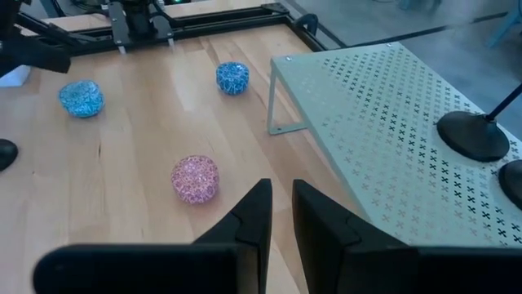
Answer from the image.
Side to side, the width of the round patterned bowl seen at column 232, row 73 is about 2.3 inches.
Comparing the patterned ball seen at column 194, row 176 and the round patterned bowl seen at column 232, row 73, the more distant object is the round patterned bowl.
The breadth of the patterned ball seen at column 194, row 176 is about 2.4 inches.
